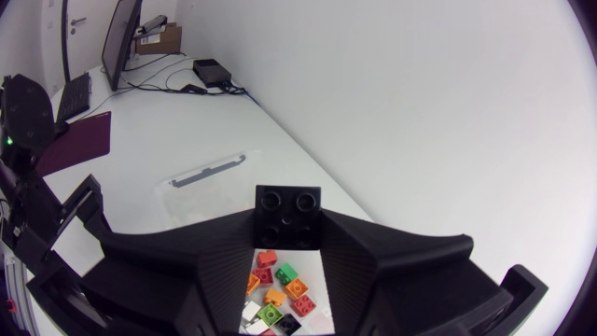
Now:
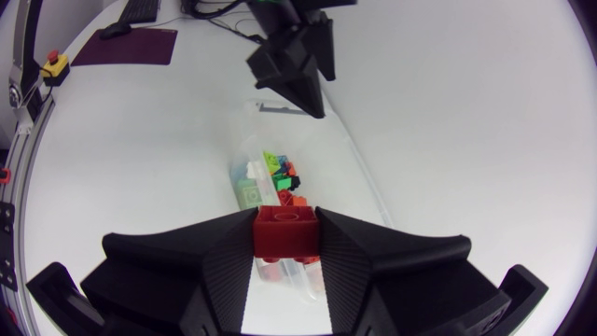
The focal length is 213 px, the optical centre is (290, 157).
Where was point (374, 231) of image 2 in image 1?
on the gripper
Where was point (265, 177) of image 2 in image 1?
hidden
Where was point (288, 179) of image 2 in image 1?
hidden
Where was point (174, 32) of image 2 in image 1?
[108, 113]
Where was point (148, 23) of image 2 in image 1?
[83, 113]
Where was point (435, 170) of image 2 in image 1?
[414, 157]
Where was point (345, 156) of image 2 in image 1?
[314, 179]
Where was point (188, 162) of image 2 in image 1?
hidden
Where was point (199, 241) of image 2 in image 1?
on the gripper
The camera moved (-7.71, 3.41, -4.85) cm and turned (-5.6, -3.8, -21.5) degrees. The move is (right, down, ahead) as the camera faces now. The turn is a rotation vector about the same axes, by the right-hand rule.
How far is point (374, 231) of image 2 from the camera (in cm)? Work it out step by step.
Same point in image 1: it moves with the camera, so can't triangulate
Depth ~ 6.1 cm
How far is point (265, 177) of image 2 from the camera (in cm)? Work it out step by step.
Same point in image 1: hidden, so can't triangulate
Depth ~ 23.7 cm
